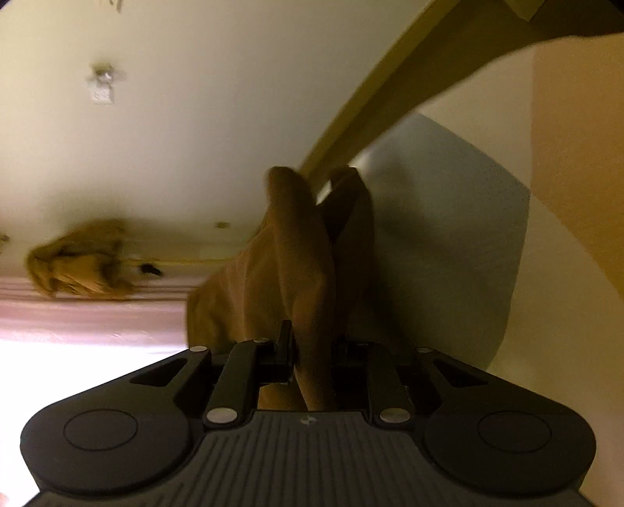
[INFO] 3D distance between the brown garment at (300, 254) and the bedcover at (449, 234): 7.3 cm
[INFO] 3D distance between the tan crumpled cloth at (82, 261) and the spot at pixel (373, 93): 175.2 cm
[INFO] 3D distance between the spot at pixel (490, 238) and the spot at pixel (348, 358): 7.9 cm
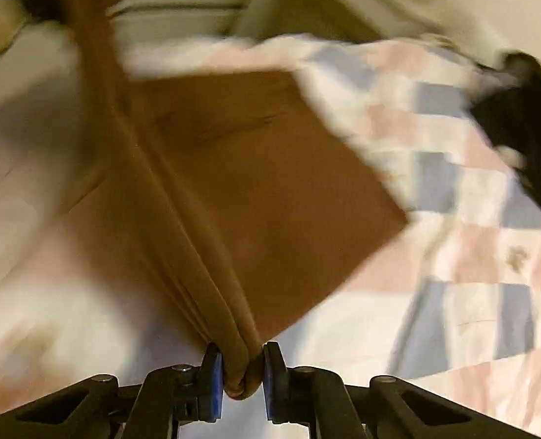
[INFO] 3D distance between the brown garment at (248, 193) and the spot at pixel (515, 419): 51.1 cm
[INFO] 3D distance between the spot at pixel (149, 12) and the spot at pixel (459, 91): 120.3 cm
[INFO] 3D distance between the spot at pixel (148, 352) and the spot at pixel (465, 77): 94.6 cm
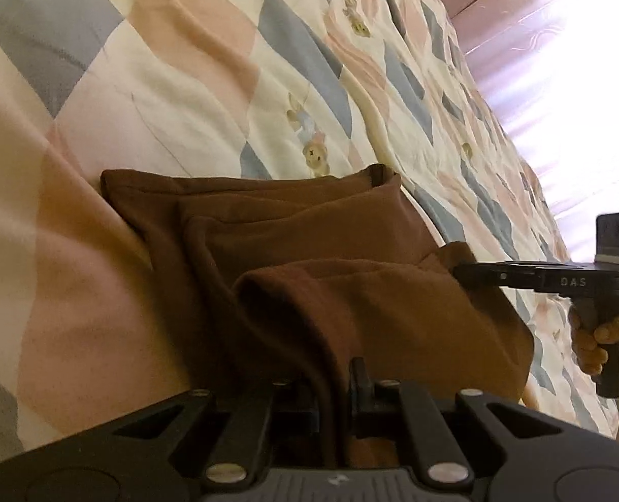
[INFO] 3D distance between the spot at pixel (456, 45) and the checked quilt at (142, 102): 125.7 cm
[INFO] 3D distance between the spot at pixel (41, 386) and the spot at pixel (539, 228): 113.4 cm
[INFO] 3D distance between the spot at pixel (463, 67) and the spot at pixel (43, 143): 129.2 cm
